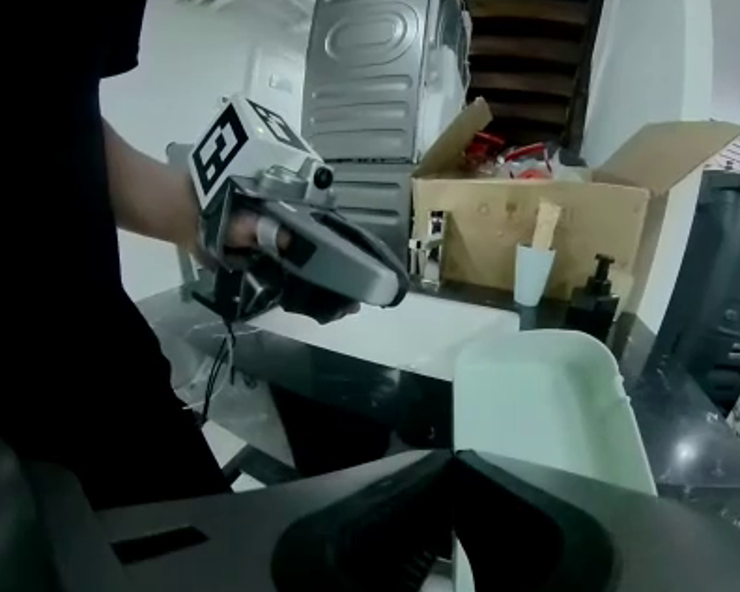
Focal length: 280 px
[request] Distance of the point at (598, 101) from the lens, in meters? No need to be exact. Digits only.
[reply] 1.26
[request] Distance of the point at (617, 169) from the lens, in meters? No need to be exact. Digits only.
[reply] 0.59
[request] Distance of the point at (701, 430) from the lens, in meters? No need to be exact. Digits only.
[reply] 0.15
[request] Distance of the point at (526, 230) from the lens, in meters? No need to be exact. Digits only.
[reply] 0.53
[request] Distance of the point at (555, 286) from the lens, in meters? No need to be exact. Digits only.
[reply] 0.54
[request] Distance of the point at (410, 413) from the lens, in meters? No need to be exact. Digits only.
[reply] 0.26
